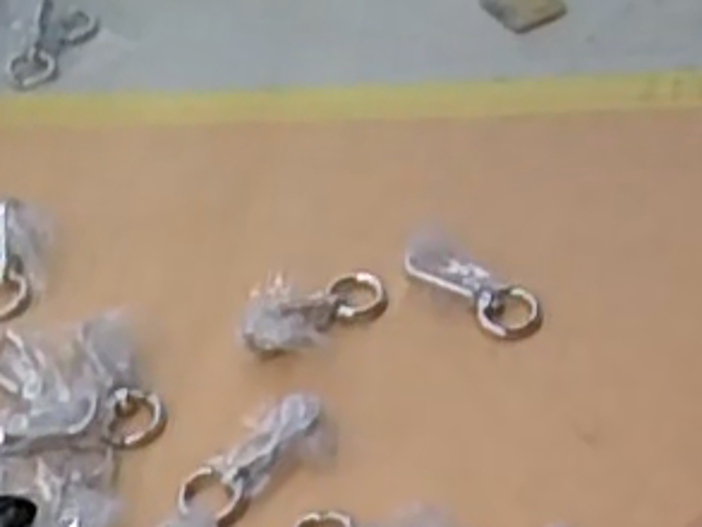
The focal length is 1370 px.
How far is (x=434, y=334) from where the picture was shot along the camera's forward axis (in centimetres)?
50.5

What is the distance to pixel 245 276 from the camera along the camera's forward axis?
54.3 centimetres

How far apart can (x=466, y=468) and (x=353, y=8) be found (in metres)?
0.317

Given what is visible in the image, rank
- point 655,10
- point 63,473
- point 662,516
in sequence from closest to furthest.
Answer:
point 662,516
point 63,473
point 655,10

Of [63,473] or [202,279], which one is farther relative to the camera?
[202,279]

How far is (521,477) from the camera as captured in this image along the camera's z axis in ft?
1.475

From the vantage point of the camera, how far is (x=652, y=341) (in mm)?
488

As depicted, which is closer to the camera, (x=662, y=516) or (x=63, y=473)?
(x=662, y=516)

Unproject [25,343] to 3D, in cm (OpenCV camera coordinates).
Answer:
(-11.8, 3.0, 51.5)

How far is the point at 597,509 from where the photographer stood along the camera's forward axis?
436 millimetres

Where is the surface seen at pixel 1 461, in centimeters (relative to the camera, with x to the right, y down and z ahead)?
(-11.6, 6.6, 47.0)

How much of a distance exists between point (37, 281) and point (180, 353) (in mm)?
79

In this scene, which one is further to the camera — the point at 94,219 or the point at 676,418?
the point at 94,219

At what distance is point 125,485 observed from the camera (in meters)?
0.477

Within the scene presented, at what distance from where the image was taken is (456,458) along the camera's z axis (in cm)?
45.9

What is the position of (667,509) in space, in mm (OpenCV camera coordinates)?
(101, 79, 431)

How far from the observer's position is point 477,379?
486mm

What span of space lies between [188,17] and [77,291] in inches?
7.95

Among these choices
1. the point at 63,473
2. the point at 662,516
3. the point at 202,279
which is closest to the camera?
the point at 662,516

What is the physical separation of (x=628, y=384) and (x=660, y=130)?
0.499 ft

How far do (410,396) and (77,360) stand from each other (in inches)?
4.76

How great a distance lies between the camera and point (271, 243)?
0.553m

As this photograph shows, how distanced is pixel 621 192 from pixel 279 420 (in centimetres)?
18.1
